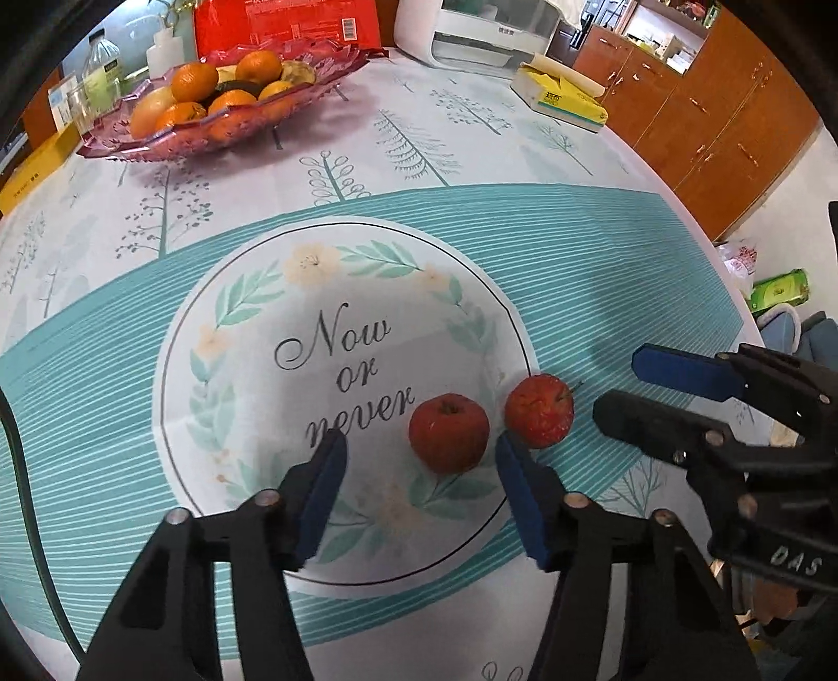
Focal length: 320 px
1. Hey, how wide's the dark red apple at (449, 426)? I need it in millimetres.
about 32 mm
